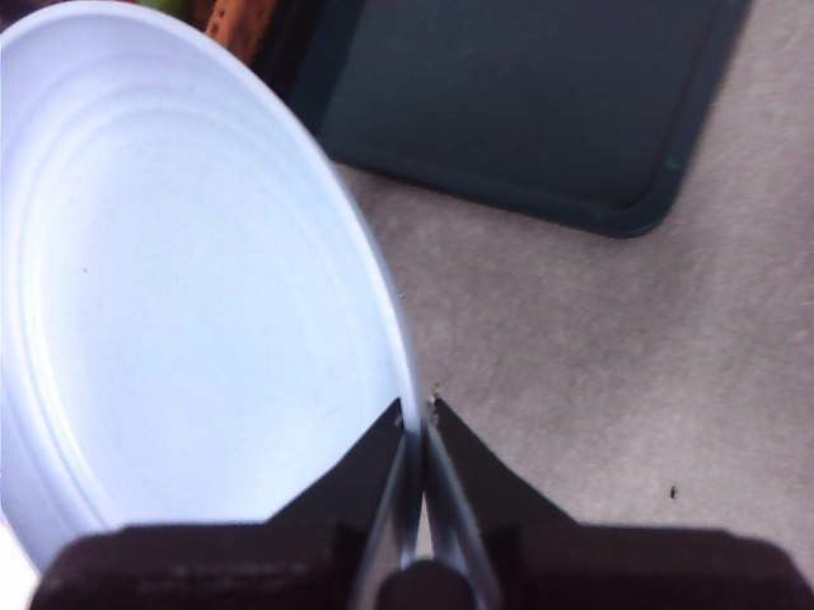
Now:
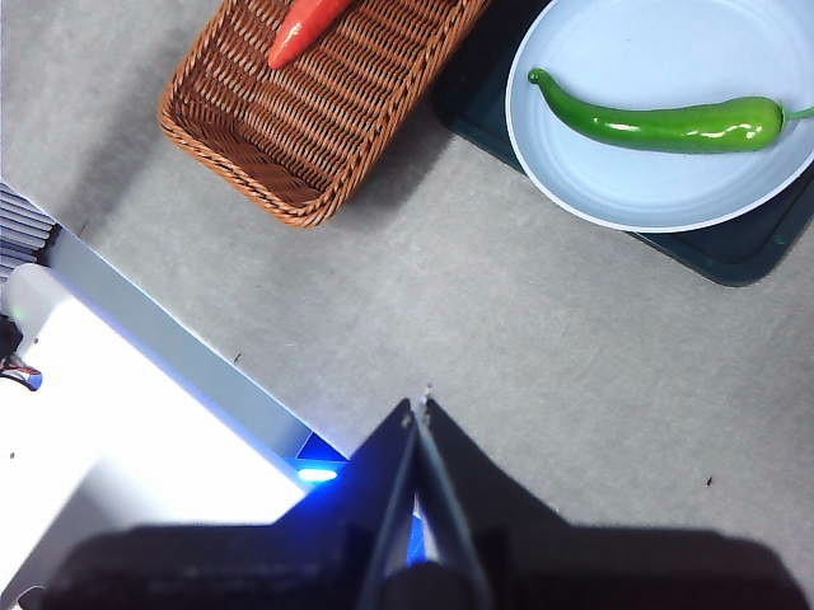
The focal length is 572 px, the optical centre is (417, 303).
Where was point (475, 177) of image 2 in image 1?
hidden
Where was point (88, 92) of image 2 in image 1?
out of view
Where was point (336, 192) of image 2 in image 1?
hidden
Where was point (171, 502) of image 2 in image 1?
out of view
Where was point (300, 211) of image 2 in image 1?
hidden
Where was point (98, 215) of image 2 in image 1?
out of view
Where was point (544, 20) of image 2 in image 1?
out of view
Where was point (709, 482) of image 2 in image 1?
[672, 493]
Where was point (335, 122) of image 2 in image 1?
hidden
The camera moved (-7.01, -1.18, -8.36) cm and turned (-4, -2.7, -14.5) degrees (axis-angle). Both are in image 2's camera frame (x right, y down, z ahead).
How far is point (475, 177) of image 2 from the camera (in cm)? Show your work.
Match in image 1: hidden, so can't triangulate
Depth ≈ 42.6 cm
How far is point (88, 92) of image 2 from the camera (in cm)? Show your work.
Match in image 1: out of view, so can't triangulate
Depth ≈ 57.8 cm
